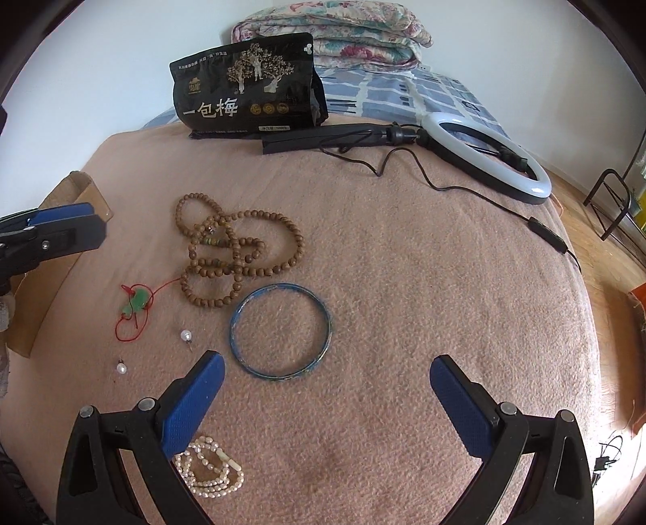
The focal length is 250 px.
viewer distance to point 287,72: 22.0 cm
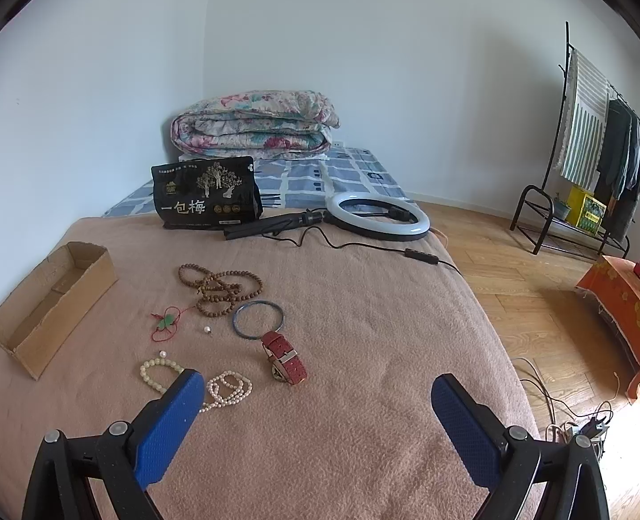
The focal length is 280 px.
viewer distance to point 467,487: 17.1 cm
